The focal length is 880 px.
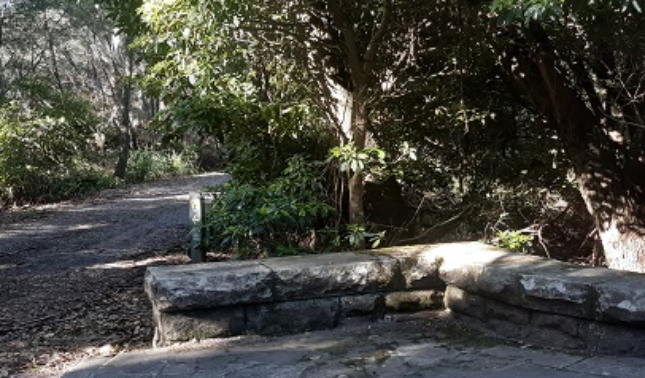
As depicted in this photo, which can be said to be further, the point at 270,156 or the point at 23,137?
the point at 23,137

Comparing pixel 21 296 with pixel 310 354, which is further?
pixel 21 296

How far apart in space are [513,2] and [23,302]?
5.90m

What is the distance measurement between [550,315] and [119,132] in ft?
83.8

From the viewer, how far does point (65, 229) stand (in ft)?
50.7

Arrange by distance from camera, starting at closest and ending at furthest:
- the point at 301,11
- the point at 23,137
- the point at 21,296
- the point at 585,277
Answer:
the point at 585,277
the point at 301,11
the point at 21,296
the point at 23,137

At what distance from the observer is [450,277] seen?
6.13 m

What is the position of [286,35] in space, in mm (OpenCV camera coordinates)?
(-292, -1261, 7223)

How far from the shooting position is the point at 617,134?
304 inches

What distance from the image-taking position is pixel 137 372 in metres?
5.21

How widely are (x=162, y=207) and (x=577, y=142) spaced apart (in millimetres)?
12096

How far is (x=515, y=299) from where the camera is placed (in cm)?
543

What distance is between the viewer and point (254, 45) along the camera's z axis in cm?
721

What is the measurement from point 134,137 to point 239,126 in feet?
80.1

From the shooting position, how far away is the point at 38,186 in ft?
69.9

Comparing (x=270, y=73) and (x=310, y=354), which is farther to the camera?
(x=270, y=73)

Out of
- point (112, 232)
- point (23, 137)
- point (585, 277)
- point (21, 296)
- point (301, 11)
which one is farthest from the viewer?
point (23, 137)

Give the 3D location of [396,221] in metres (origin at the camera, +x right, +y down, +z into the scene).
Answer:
(0.70, 0.31, 8.34)

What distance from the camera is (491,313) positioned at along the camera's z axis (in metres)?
5.72

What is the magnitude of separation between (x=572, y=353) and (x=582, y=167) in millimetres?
3053

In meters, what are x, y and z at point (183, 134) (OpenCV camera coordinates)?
(-1.35, -0.53, 8.62)

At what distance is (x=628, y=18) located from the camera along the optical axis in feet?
21.5

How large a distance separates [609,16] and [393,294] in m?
2.63
